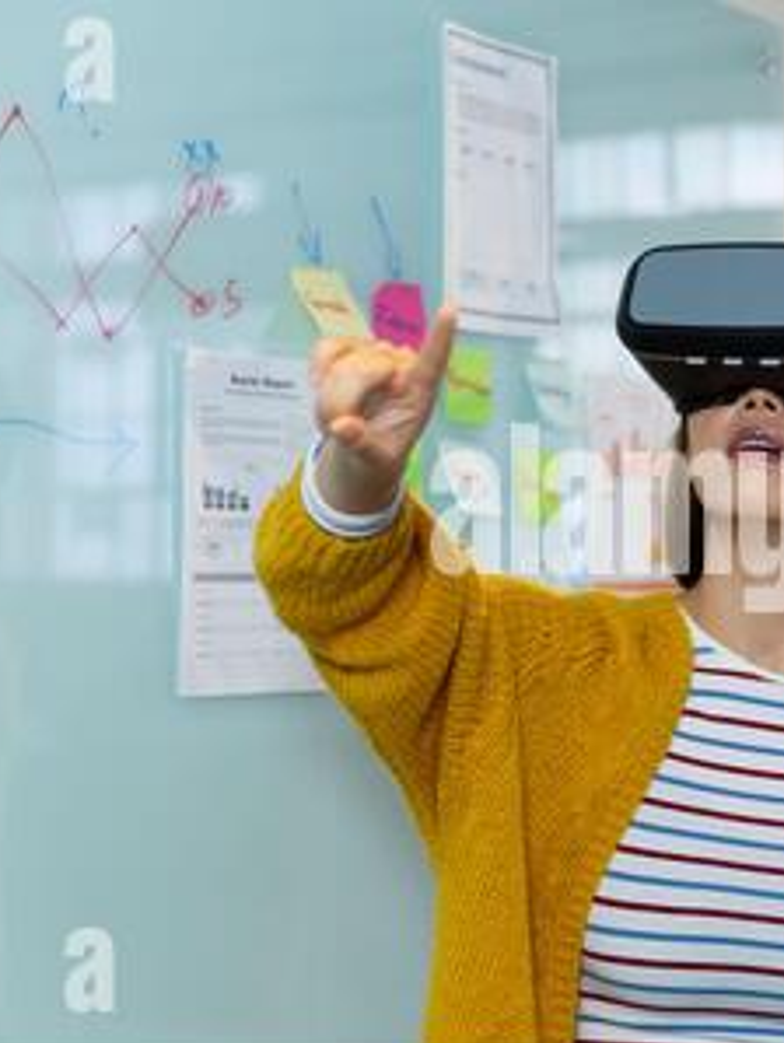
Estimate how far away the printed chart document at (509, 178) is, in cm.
187.4
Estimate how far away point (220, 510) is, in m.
1.598
